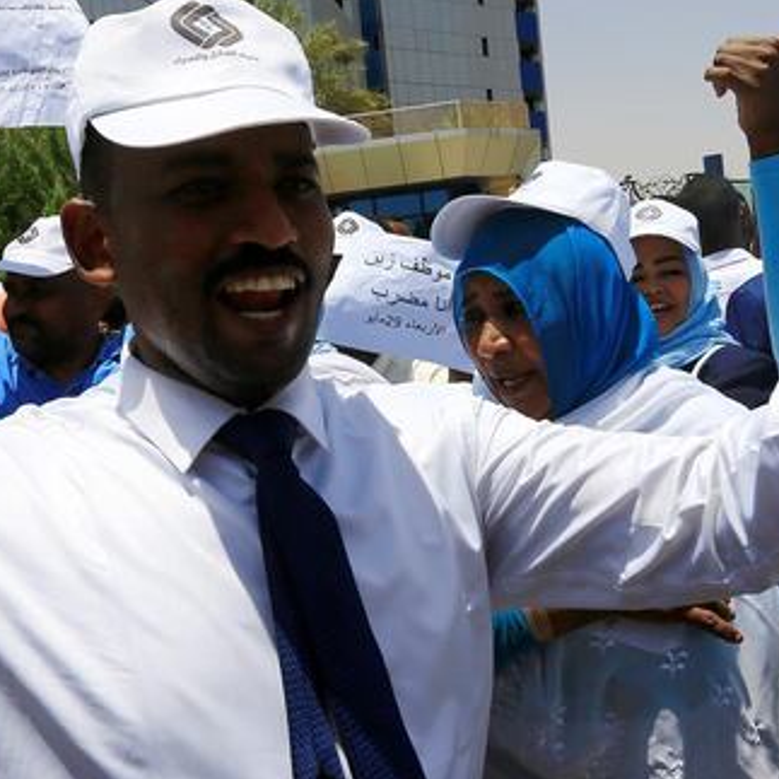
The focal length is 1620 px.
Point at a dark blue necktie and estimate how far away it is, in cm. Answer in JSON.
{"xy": [355, 715], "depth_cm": 102.9}
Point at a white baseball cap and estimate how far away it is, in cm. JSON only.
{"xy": [194, 75], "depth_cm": 116.9}
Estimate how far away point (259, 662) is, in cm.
104.6
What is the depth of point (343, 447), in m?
1.172
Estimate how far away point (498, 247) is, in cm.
173.3
